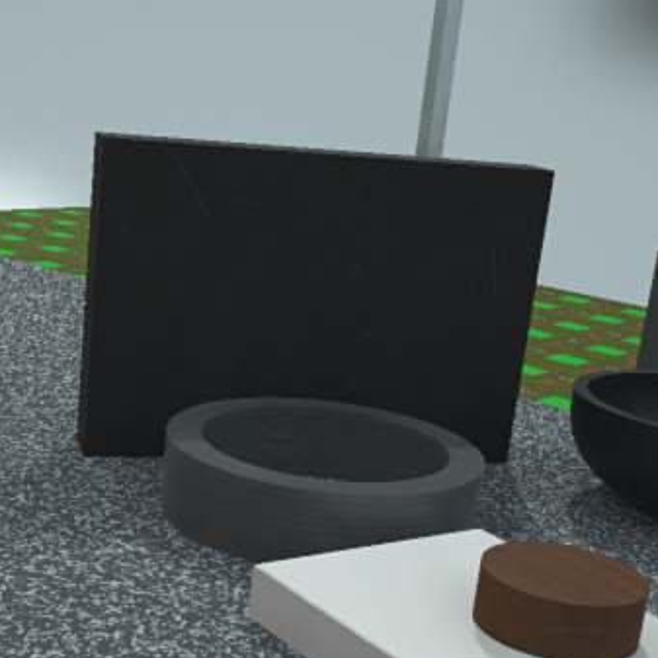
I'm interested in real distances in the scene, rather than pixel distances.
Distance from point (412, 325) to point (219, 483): 12.2 centimeters
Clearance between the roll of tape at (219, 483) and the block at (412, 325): 0.6 centimeters
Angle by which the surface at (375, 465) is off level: 90°
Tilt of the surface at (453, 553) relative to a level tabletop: 0°
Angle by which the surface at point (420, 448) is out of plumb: 0°
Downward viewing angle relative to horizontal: 11°
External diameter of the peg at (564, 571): 3.8 centimeters
